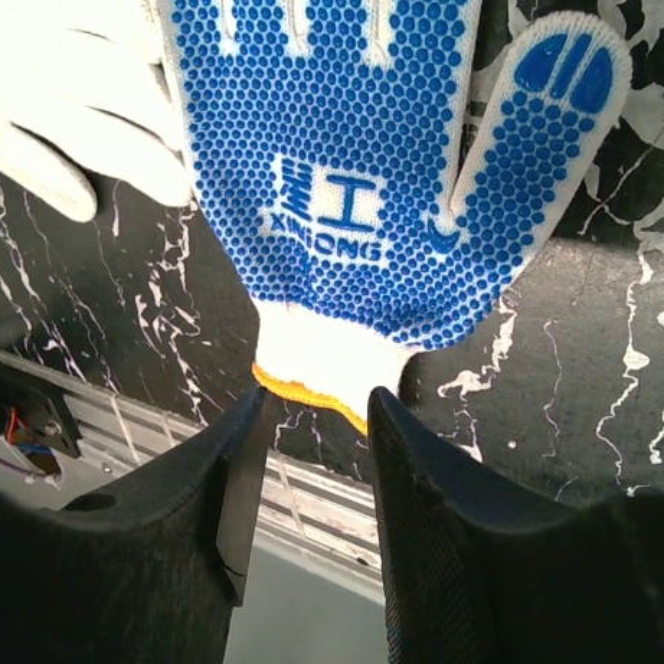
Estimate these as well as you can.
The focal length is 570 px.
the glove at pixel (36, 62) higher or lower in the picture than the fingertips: Higher
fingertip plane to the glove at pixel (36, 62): 15 centimetres
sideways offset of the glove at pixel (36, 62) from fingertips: Left 12 centimetres
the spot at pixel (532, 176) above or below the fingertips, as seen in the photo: Above
